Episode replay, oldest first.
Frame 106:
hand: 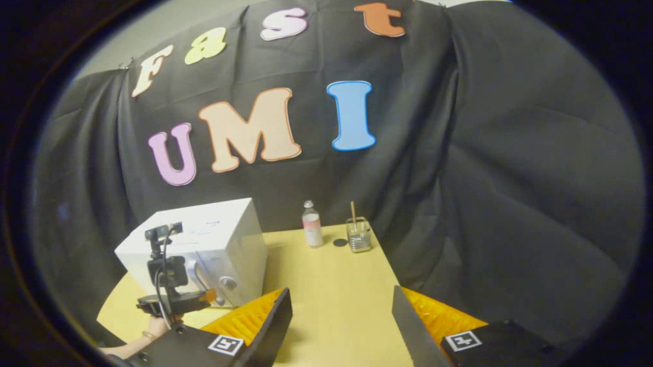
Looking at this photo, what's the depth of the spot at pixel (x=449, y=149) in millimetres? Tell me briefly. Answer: 743 mm.
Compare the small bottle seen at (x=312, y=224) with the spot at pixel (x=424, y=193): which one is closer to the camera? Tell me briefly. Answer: The nearer one is the small bottle seen at (x=312, y=224).
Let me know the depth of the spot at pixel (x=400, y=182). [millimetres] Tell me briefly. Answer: 812 mm from the camera.
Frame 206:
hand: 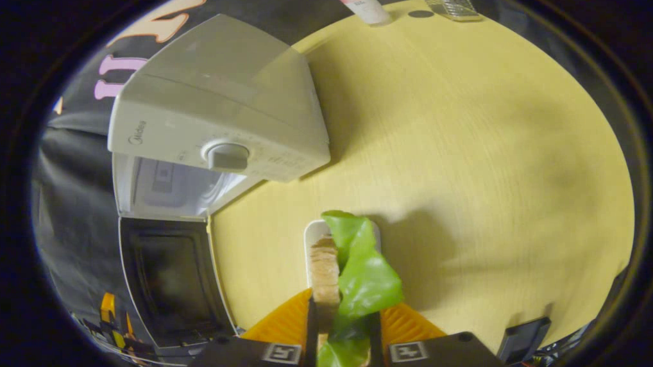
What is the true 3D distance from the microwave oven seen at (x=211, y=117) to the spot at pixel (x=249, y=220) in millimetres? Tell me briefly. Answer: Just about 286 mm.
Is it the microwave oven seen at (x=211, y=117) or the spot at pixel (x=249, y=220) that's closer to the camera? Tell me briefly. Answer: Looks like the microwave oven seen at (x=211, y=117).
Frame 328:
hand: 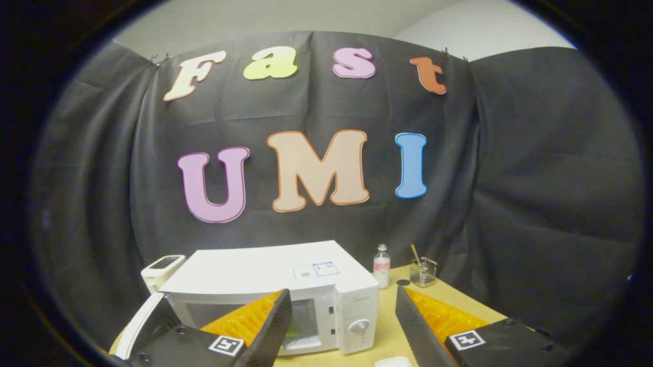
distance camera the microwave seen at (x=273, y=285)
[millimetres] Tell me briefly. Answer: About 317 mm.
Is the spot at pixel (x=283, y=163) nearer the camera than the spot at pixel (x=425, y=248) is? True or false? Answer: True
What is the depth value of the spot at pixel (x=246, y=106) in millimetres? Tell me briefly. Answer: It's roughly 680 mm from the lens.
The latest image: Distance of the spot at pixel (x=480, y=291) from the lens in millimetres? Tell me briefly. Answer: 743 mm or so.
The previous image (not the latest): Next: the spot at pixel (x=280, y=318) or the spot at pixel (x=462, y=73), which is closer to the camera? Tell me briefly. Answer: Should be the spot at pixel (x=280, y=318).
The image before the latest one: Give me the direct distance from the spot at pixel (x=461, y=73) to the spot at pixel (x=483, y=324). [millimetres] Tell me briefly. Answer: Best guess: 358 mm.
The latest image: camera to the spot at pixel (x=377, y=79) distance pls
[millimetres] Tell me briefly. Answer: Around 754 mm.
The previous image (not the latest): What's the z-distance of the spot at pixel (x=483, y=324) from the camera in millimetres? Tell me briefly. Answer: It's about 123 mm away.
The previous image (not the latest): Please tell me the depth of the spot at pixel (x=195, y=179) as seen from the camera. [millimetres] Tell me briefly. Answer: 441 mm from the camera.
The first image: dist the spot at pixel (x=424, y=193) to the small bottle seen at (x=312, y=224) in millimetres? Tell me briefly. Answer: About 516 mm apart.
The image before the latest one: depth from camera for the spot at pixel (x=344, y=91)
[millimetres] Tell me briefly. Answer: Estimated at 300 mm.
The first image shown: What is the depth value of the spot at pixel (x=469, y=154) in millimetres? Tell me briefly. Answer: 637 mm, roughly.
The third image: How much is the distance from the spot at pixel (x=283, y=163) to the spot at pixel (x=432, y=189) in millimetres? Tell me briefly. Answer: I get 621 mm.
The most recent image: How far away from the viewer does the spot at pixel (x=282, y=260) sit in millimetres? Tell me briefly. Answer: Its depth is about 438 mm.
